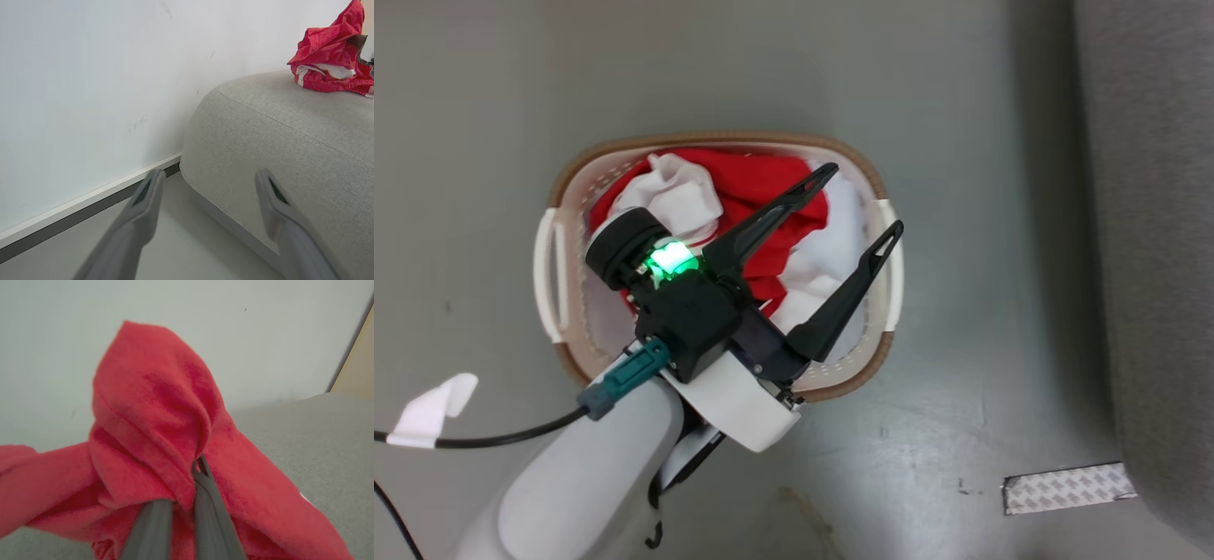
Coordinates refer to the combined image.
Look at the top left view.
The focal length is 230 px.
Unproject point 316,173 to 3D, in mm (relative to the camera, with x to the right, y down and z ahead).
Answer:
(194, 50, 319)

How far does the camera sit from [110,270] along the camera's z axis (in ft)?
0.197

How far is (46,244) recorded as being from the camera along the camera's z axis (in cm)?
47.1

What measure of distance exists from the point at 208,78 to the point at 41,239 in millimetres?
550

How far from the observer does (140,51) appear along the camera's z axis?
447mm

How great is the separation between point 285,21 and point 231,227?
2.366 feet

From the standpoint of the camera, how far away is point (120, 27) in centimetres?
40.1

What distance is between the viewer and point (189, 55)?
542 mm

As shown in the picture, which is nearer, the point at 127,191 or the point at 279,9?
the point at 127,191

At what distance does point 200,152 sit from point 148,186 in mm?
379

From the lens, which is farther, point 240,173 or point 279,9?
point 279,9

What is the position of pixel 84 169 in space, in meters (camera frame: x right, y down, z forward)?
(-0.213, 0.062, 0.478)

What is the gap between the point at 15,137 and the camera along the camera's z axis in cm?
36.0

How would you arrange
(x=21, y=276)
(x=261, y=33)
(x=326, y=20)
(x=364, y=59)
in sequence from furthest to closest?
(x=326, y=20) > (x=261, y=33) > (x=21, y=276) > (x=364, y=59)

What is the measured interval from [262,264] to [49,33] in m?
0.591

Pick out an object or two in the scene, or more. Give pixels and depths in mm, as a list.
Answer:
- white wall (47, 74): 354 mm
- red garment (325, 51): 378 mm
- seat (346, 166): 301 mm

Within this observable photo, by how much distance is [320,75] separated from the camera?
417mm

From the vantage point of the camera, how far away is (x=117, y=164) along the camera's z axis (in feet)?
1.769
